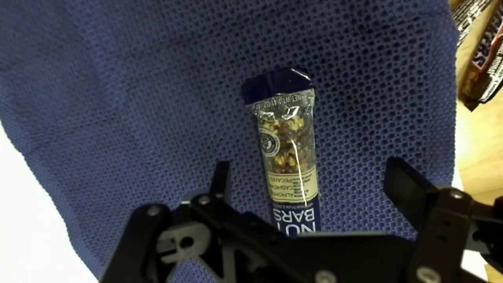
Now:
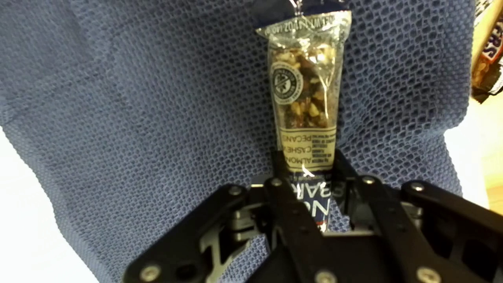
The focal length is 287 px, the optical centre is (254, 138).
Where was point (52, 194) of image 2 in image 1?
[66, 215]
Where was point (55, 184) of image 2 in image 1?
[69, 207]
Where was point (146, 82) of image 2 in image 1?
[157, 128]
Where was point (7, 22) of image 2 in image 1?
[35, 70]
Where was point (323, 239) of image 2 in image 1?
on the gripper
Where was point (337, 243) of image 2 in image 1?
on the gripper
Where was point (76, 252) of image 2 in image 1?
[86, 267]
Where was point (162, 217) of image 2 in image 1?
hidden
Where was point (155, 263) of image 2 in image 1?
on the gripper
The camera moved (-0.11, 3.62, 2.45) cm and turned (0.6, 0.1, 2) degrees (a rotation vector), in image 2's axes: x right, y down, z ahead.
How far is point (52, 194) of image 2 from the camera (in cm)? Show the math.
Same point in image 1: (66, 215)
Lens distortion: small
Corrected for the turn = (66, 215) rotated by (-0.6, -0.1, -2) degrees = (68, 225)
Parallax in y = 225 - 194 = 31 px
Pixels from centre = 225 - 138 = 87 px
Depth = (focal length * move down - pixels from centre * move ahead) / parallax = (287 * 3.62 - 87 * 2.45) / 31 = (1038.94 - 213.15) / 31 = 825.79 / 31 = 26.6 cm
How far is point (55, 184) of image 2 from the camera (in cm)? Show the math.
Same point in image 1: (69, 207)
Lens distortion: small
Corrected for the turn = (69, 207) rotated by (-0.6, -0.1, -2) degrees = (70, 217)
Parallax in y = 217 - 184 = 33 px
Pixels from centre = 217 - 138 = 79 px
Depth = (focal length * move down - pixels from centre * move ahead) / parallax = (287 * 3.62 - 79 * 2.45) / 33 = (1038.94 - 193.55) / 33 = 845.39 / 33 = 25.6 cm
